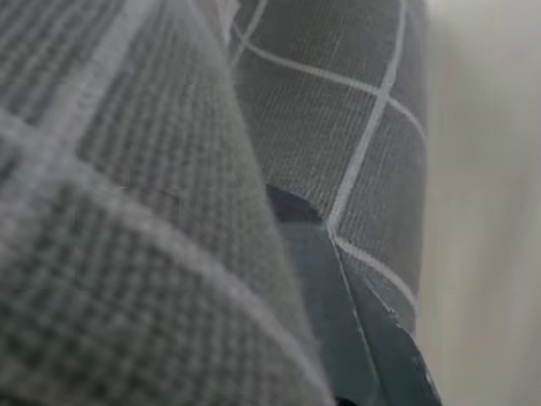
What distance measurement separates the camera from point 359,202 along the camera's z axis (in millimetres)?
115

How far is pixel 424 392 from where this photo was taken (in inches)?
2.69

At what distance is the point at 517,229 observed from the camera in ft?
0.53

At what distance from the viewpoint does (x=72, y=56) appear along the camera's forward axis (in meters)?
0.05

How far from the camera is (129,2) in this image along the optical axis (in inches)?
2.33

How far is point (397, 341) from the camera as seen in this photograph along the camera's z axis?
71mm

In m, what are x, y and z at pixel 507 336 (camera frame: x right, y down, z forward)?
(0.050, 0.029, 0.147)

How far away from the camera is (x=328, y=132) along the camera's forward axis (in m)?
0.12

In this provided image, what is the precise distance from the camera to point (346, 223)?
4.35 inches

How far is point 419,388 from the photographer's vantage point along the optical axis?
6.8 centimetres
